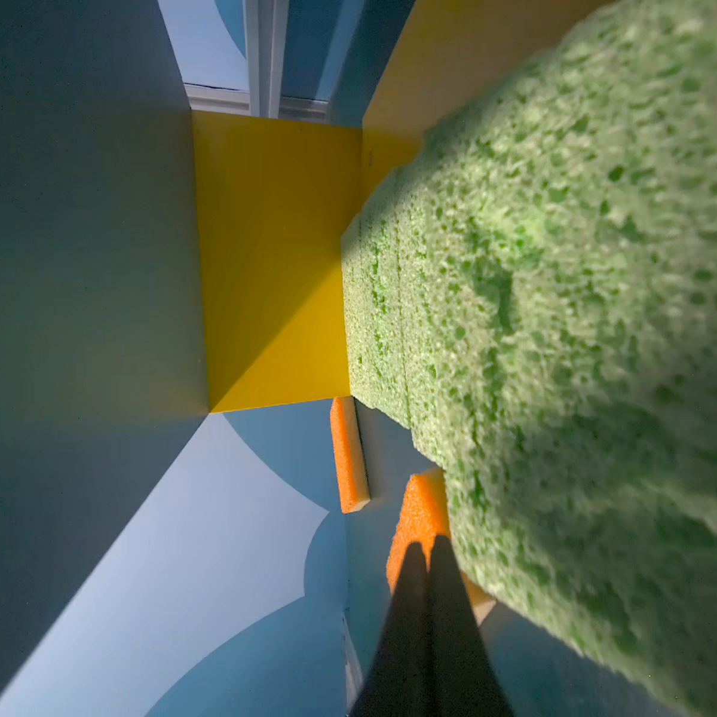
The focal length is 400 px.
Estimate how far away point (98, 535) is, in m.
0.092
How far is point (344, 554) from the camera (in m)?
0.660
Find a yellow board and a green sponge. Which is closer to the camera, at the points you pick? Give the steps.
Yellow board: pixel (279, 172), depth ~ 30.5 cm
Green sponge: pixel (574, 207), depth ~ 8.0 cm
Depths: 8.0 < 30.5
Closer: green sponge
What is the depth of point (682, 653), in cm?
6.8
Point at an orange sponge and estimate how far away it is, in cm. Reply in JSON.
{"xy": [343, 419], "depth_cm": 45.8}
